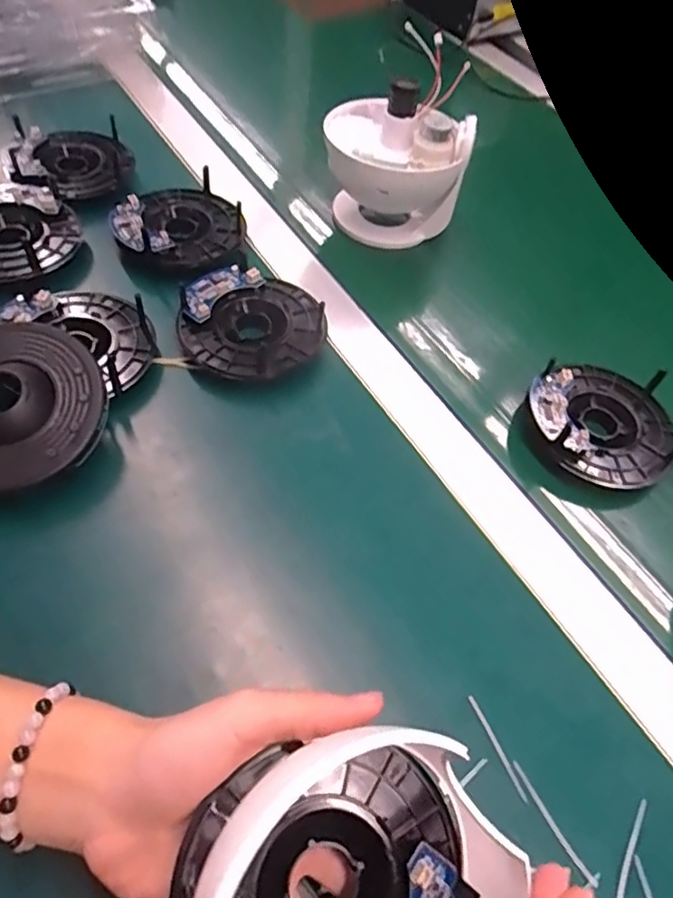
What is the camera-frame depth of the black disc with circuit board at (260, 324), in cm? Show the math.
Edges: (176, 330), (327, 330)
Real size parallel to the image plane: about 10.6 cm
Size in pixels = 327 - 176 = 151 px
Focal length: about 600 px
Depth = focal length * real size / size in pixels = 600 * 10.6 / 151 = 42.1 cm
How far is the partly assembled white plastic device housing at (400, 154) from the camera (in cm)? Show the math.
Edges: (435, 34), (435, 237)
Real size parallel to the image plane: about 17.2 cm
Size in pixels = 237 - 34 = 203 px
Depth = focal length * real size / size in pixels = 600 * 17.2 / 203 = 50.8 cm
